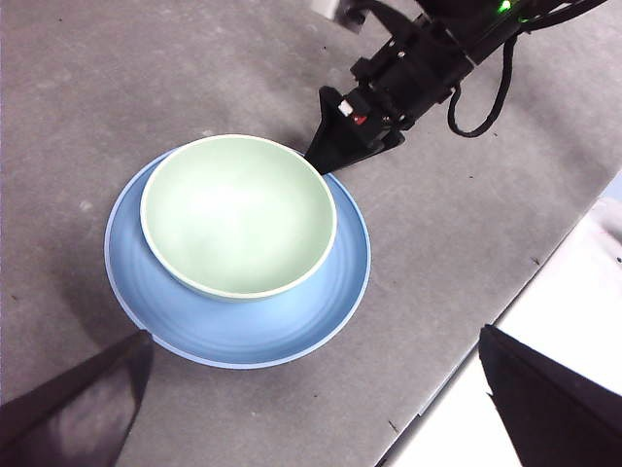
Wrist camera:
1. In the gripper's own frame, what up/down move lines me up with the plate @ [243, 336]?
It's 11.2 cm down in the gripper's frame.
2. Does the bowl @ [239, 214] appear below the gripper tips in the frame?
No.
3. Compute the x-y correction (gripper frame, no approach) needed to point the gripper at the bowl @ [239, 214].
You'd move 6.8 cm left and 4.4 cm down.
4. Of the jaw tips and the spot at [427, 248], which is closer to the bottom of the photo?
The jaw tips are closer to the bottom edge than the spot at [427, 248].
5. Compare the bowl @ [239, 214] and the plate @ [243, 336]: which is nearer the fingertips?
Go with the plate.
